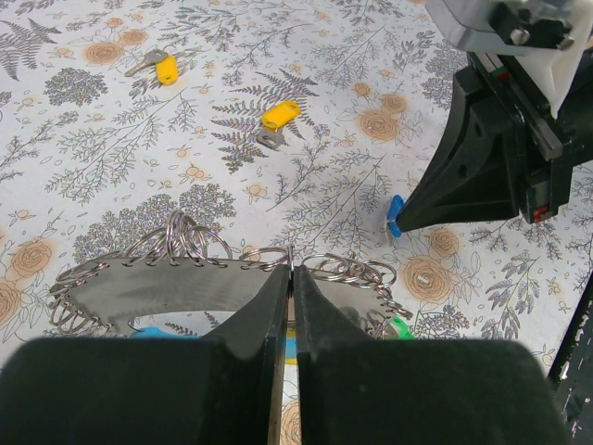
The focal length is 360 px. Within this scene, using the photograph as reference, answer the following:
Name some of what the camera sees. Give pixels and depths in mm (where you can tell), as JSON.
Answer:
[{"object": "yellow key", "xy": [280, 116], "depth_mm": 362}, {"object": "grey keyring", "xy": [157, 283]}]

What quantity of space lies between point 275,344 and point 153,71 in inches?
15.66

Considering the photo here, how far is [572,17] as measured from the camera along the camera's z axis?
13.6 cm

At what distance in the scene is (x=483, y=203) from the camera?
9.33 inches

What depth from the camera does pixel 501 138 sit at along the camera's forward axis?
0.583 ft

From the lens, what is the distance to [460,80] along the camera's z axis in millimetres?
194

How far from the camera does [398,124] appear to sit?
1.242 ft

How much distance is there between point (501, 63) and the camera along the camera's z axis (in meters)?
0.185

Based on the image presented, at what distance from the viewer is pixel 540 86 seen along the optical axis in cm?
16.4

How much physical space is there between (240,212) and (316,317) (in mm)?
226

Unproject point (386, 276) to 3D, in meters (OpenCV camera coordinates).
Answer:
(0.071, 0.040, 0.290)

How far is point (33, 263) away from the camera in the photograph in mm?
269

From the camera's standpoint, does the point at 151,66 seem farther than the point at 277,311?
Yes

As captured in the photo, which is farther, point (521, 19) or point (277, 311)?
point (521, 19)

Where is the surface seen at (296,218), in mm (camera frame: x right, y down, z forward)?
(-2, -8, 310)

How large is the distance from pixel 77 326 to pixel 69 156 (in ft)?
0.536

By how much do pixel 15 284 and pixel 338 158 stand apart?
0.282 meters
